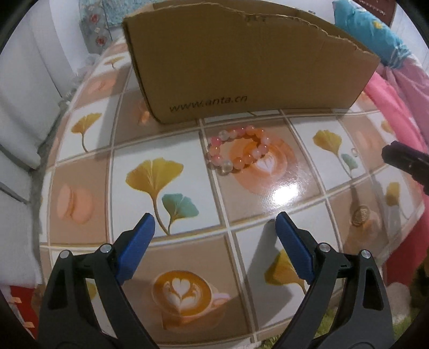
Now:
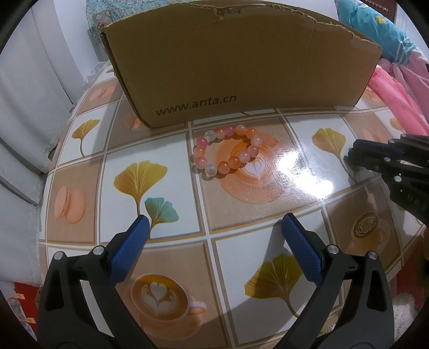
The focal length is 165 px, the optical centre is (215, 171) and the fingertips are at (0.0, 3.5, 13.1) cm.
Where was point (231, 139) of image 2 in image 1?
[242, 138]
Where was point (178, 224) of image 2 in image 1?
[198, 219]
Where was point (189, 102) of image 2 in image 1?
[202, 100]
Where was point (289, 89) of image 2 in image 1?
[295, 93]
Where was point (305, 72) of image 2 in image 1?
[312, 79]
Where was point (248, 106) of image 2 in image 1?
[255, 107]
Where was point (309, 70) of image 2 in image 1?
[316, 77]
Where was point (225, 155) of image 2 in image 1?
[239, 152]
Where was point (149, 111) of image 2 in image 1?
[162, 106]
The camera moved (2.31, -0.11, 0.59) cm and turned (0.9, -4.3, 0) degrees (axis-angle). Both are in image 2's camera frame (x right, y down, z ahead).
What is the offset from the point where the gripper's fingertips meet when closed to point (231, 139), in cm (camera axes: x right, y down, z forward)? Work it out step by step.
Same point in image 1: (242, 138)
Lens distortion: small
Without the rotation = (242, 138) rotated by (-0.9, 4.3, 0) degrees = (255, 140)
Disparity in x = 255 − 231 = 24 px
Pixels from centre = 255 − 215 = 40 px
Depth = (focal length × move right − pixels from centre × move ahead) ÷ disparity = (165 × 2.31 − 40 × 0.59) ÷ 24 = (381.15 − 23.6) ÷ 24 = 357.55 ÷ 24 = 14.9 cm
Right of the camera = (x − centre x) × depth ÷ focal length = (231 − 215) × 14.9 ÷ 165 = 1.4 cm
Down from the camera = (y − centre y) × depth ÷ focal length = (139 − 171) × 14.9 ÷ 165 = -2.9 cm
Offset = (right, down, depth) − fingertips = (1.4, -2.9, 14.9) − (0.0, 3.5, 13.1) = (1.4, -6.4, 1.8) cm
Would closing now pinch that exact spot? no
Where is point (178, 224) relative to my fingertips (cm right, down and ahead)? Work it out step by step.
Same point in image 1: (198, 219)
Lens distortion: small
Without the rotation = (198, 219) rotated by (-0.9, 4.3, 0) degrees = (210, 222)
Disparity in x = 210 − 178 = 32 px
Pixels from centre = 210 − 215 = -5 px
Depth = (focal length × move right − pixels from centre × move ahead) ÷ disparity = (165 × 2.31 − (-5) × 0.59) ÷ 32 = (381.15 − (-2.95)) ÷ 32 = 384.1 ÷ 32 = 12.0 cm
Right of the camera ≈ -2.9 cm
Down from the camera ≈ 4.1 cm
Offset = (right, down, depth) − fingertips = (-2.9, 4.1, 12.0) − (0.0, 3.5, 13.1) = (-2.9, 0.6, -1.1) cm
Would closing now pinch that exact spot? maybe
